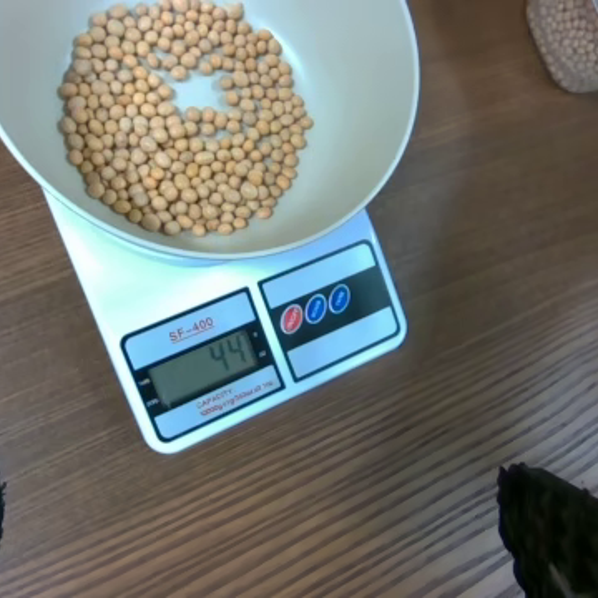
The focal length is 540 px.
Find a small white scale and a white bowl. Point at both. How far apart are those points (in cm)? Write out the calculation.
Small white scale: pixel (231, 333), depth ≈ 26.9 cm
White bowl: pixel (349, 42), depth ≈ 24.6 cm
Offset across the image ≈ 14.5 cm
Depth offset = 26.9 - 24.6 = 2.3 cm
Straight-line distance = √(offset across the image² + depth offset²) = √(14.5² + 2.3²) = 14.7 cm
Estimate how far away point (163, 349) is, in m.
0.26
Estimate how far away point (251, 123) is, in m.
0.25
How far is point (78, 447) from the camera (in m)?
0.26
